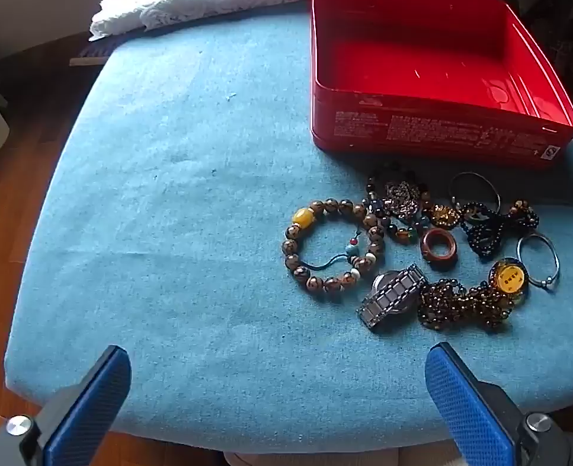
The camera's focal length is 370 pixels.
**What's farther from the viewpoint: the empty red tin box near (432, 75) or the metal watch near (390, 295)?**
The empty red tin box.

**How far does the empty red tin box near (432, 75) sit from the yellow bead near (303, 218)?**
23.8 centimeters.

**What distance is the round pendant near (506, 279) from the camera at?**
24.0 centimeters.

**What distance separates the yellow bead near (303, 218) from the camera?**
26.9 centimeters.

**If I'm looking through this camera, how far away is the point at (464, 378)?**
8.4 centimeters.

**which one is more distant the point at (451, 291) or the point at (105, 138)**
The point at (105, 138).

